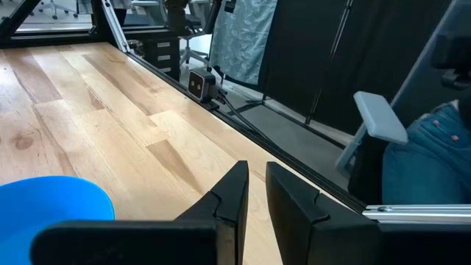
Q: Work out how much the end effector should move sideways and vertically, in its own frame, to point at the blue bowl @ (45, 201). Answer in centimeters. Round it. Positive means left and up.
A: 18, -7
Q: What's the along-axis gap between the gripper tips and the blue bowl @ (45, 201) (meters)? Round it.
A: 0.07
